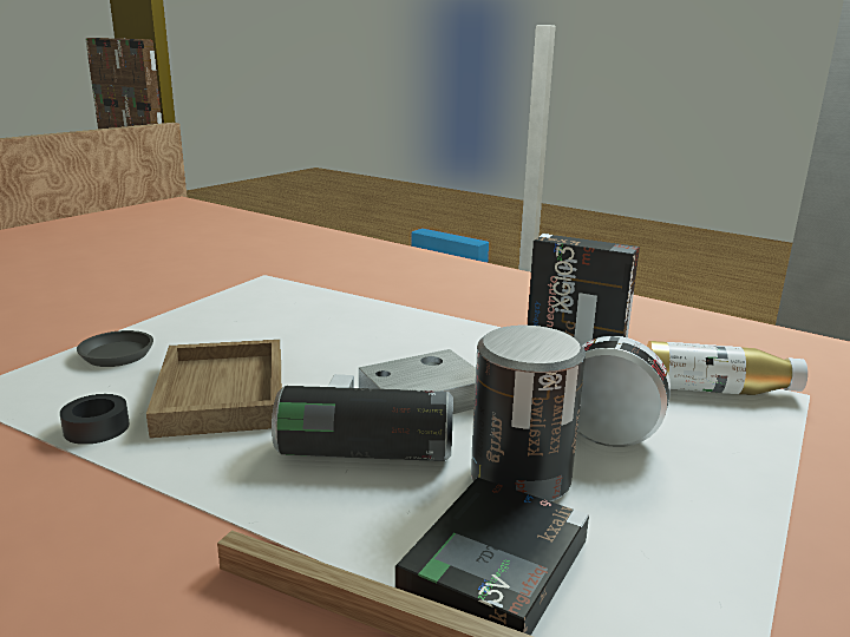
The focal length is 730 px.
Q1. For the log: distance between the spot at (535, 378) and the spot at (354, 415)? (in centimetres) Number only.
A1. 14.3

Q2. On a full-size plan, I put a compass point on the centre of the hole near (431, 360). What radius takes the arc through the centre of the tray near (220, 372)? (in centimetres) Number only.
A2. 19.0

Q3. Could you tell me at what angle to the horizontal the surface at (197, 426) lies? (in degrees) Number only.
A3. 90

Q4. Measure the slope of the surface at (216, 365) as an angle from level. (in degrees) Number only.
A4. 1

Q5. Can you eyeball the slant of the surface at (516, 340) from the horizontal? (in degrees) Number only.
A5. 0

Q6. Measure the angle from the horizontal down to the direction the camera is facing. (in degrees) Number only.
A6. 21

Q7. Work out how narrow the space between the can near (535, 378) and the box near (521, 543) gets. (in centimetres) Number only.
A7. 0.7

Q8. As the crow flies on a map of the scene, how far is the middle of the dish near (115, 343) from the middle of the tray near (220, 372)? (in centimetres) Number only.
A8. 15.0

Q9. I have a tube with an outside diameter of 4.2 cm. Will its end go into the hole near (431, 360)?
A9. no

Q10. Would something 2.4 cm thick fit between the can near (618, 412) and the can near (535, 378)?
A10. yes

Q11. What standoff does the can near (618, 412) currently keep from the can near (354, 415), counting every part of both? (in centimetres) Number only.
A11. 8.6

